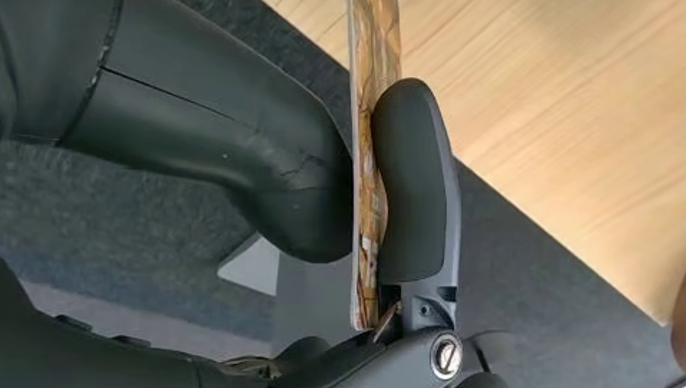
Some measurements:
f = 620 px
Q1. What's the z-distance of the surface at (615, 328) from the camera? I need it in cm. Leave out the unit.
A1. 241.6

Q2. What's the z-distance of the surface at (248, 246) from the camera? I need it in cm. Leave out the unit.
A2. 148.3

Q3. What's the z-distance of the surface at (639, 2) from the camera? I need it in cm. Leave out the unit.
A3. 28.2

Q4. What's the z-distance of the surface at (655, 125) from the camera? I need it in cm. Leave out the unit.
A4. 34.0

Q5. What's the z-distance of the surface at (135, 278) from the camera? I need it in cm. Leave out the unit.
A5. 149.7

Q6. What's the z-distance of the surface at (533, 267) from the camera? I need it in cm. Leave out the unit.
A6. 189.5

